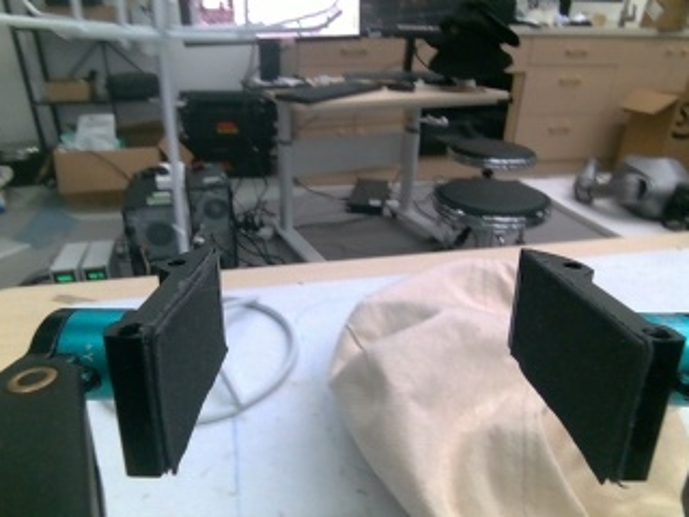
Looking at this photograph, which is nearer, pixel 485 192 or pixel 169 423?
pixel 169 423

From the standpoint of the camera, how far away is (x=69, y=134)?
231.4 centimetres

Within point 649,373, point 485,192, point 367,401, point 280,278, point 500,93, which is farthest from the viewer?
point 500,93

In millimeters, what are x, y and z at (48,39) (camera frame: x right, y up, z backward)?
(-1690, 1248, -2569)

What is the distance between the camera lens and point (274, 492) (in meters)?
0.230

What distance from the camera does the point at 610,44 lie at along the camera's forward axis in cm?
269.5

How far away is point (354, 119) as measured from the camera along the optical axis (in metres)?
2.549

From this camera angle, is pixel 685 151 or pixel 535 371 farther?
pixel 685 151

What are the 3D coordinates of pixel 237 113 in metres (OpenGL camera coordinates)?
(-0.598, 0.813, -2.585)

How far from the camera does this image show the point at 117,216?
2203 millimetres

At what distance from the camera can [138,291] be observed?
431mm

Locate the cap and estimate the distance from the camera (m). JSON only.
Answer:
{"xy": [448, 393], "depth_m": 0.215}

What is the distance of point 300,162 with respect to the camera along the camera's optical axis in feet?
6.136

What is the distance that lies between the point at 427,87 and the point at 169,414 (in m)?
1.795

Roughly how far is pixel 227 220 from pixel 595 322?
166.0cm

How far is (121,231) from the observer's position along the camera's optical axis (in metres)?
2.058

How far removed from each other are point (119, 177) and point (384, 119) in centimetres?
139.0

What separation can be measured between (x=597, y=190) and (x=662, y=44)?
1150 millimetres
